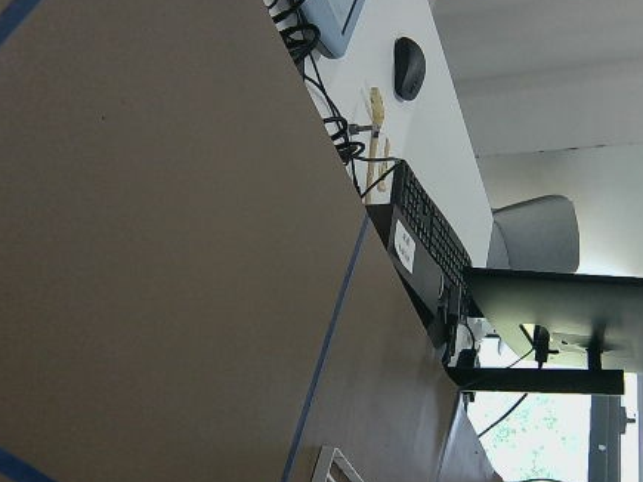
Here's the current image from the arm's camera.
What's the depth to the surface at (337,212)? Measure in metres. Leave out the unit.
0.687
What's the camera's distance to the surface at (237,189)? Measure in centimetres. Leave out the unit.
53.1
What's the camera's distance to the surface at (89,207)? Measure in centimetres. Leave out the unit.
39.9
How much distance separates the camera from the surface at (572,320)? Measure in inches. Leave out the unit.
40.2
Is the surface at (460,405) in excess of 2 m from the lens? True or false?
False
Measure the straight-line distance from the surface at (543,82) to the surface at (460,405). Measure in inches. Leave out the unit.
66.1
